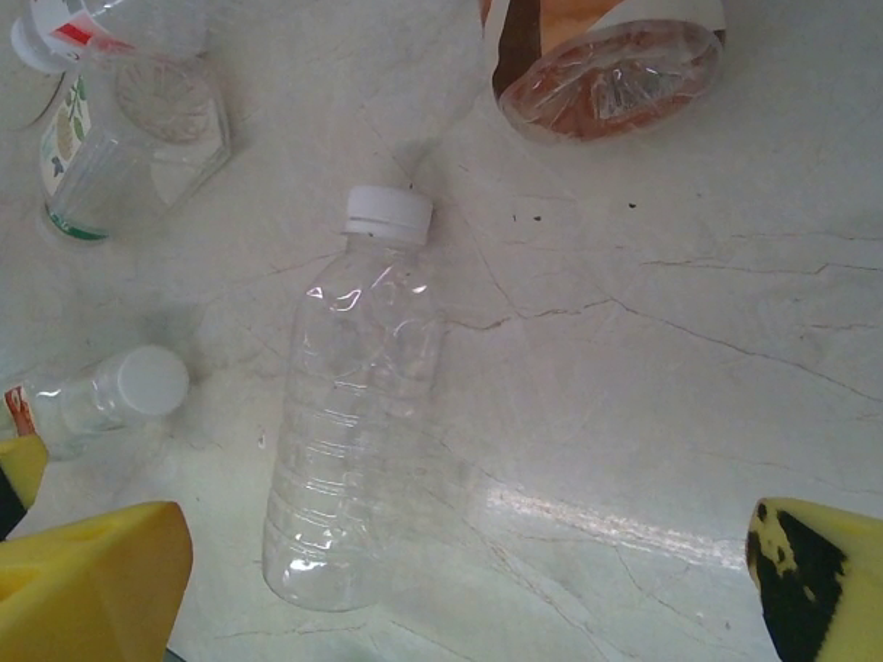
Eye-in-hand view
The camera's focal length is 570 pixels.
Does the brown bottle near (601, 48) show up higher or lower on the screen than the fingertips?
higher
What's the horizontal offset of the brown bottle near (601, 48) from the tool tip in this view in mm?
31 to the right
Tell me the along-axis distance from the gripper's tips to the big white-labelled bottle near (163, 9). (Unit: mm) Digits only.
219
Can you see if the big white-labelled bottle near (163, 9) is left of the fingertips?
yes
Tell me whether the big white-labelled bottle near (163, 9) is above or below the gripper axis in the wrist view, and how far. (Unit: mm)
84 up
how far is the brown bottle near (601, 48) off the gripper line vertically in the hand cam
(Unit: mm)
70 up
